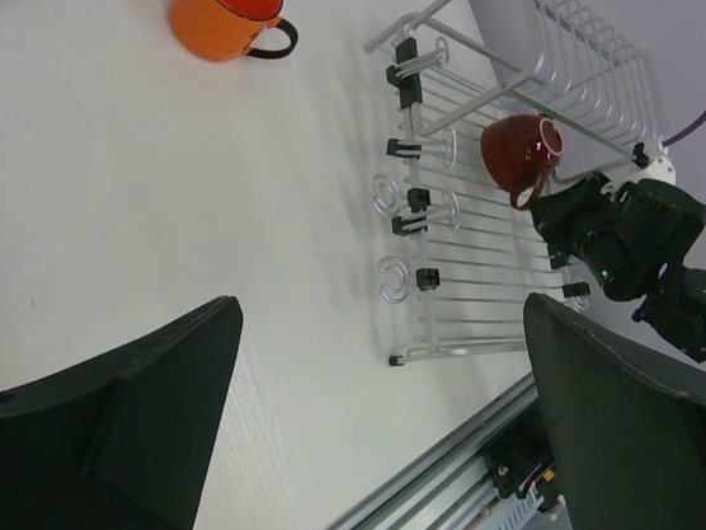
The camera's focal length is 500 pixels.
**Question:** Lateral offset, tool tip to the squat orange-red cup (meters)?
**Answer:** Left by 0.153 m.

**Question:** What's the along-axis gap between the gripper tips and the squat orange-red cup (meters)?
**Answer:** 0.362 m.

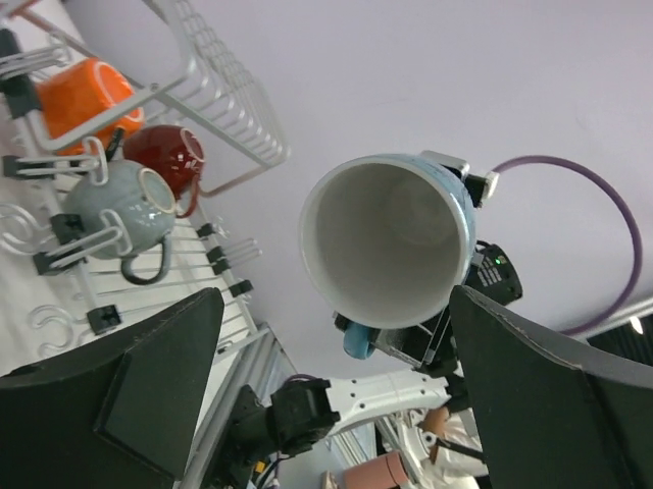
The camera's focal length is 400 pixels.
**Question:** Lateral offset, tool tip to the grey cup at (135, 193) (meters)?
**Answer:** Left by 0.194 m.

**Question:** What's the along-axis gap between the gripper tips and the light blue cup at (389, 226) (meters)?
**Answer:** 0.082 m.

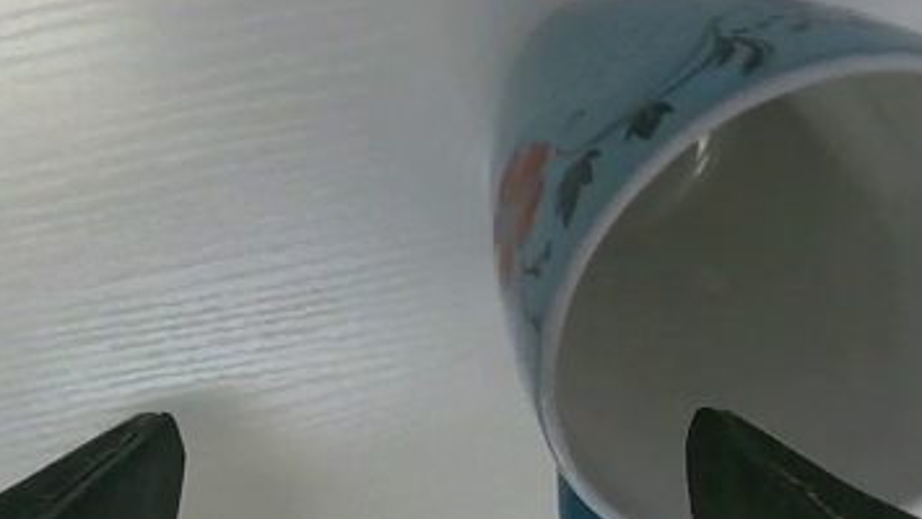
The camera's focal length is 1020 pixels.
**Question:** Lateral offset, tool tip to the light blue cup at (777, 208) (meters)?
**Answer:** Right by 0.071 m.

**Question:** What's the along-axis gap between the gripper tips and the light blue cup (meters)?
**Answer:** 0.069 m.

